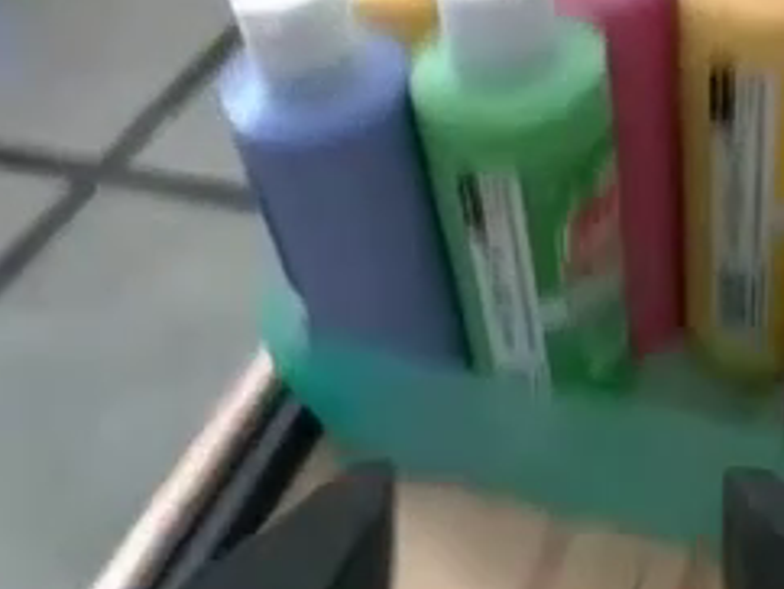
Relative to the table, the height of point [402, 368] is 6.3 cm.
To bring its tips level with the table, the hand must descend 18.2 cm.
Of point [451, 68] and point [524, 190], point [451, 68] is higher.
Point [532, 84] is 13.7 cm above the table.
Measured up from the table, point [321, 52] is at 14.8 cm.
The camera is 27.6 cm above the table.
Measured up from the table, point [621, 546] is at 0.0 cm.
